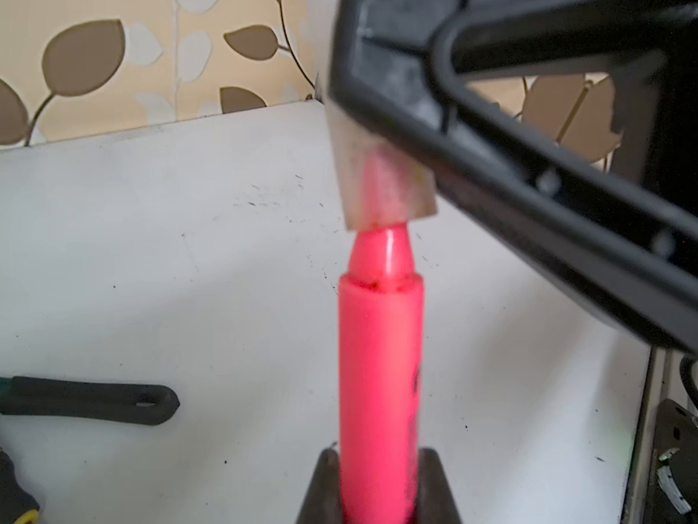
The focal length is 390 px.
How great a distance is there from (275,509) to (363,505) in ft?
0.776

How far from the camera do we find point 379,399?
62 mm

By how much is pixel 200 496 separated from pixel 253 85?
0.627 meters

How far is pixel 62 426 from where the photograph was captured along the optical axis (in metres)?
0.280

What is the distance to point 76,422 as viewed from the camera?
28.3cm

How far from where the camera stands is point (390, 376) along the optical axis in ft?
0.202

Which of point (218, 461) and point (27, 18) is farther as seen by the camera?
point (27, 18)

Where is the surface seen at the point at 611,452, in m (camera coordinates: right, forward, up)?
(0.249, 0.347, -0.168)

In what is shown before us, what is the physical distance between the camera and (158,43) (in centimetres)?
55.7

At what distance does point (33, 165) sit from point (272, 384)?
0.380m

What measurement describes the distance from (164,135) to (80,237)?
222 millimetres

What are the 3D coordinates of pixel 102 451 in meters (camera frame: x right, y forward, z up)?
(-0.163, 0.274, -0.118)

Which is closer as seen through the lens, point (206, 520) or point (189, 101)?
point (206, 520)

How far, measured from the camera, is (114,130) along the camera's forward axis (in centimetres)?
57.7

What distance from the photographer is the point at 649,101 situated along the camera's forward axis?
0.233ft

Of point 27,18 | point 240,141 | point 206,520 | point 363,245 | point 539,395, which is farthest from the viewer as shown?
point 240,141

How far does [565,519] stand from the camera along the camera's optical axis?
0.972ft

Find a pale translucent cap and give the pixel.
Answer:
(386, 189)
